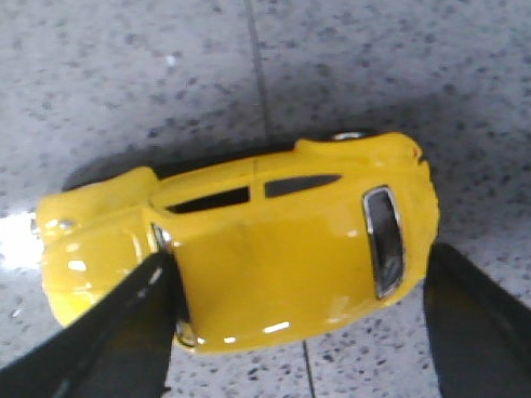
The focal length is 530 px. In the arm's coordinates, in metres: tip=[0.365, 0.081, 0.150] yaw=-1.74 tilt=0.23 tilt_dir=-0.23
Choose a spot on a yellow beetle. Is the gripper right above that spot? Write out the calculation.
Yellow beetle: pixel (294, 242)
Spot straight below the gripper: (310, 290)
Gap right in the image ~ -0.003 m
Gap up in the image ~ 0.012 m
Image right, in the arm's axes = (cos(yaw), sin(yaw)) = (cos(-1.74), sin(-1.74)) = (-0.168, -0.986)
Image up, in the arm's axes = (-sin(yaw), cos(yaw)) = (0.986, -0.168)
Move = gap right * image right + gap up * image up = -0.003 * (-0.168, -0.986) + 0.012 * (0.986, -0.168) = (0.012, 0.001) m
Goal = tip + move = (0.365, 0.081) + (0.012, 0.001) = (0.377, 0.082) m
Length of the move = sqrt(0.012**2 + 0.001**2) = 0.012 m
Lined up (within 0.02 m)? 0.012 < 0.02, so yes
